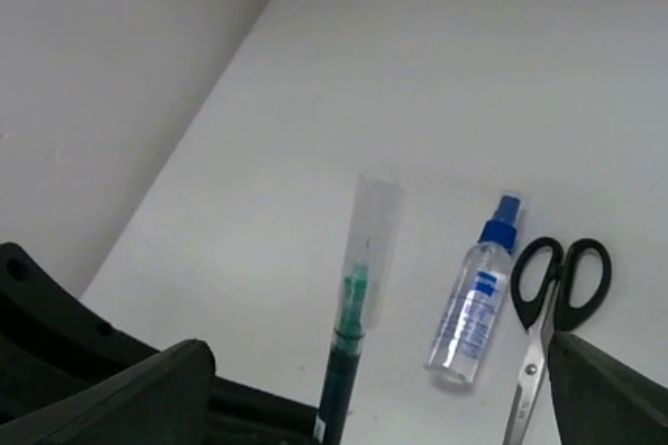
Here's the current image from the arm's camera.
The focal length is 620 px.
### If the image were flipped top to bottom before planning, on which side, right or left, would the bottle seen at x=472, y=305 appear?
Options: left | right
right

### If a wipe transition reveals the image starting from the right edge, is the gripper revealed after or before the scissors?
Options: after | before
after

